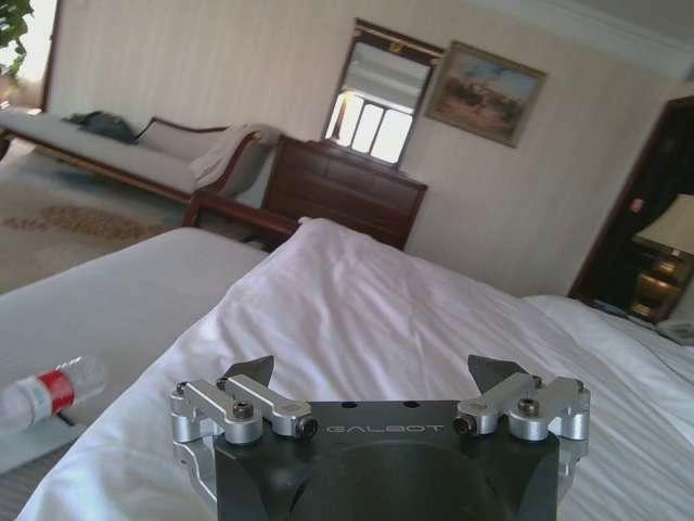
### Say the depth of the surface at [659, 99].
The camera depth at the surface at [659, 99] is 338 cm.

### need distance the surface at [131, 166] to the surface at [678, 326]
The distance separating the surface at [131, 166] and the surface at [678, 326] is roughly 348 cm.

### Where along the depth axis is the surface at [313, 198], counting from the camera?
The camera is separated from the surface at [313, 198] by 325 cm.

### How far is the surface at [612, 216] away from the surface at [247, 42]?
The direct distance between the surface at [612, 216] and the surface at [247, 42] works out to 330 cm.

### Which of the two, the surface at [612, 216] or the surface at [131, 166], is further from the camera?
Of the surface at [612, 216] and the surface at [131, 166], the one with the larger depth is the surface at [612, 216].

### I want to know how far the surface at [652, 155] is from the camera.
From the viewpoint of this photo, the surface at [652, 155] is 336 cm away.

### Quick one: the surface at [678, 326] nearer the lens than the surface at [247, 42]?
Yes

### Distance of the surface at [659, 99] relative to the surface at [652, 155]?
From the surface at [652, 155] to the surface at [659, 99] it is 46 cm.

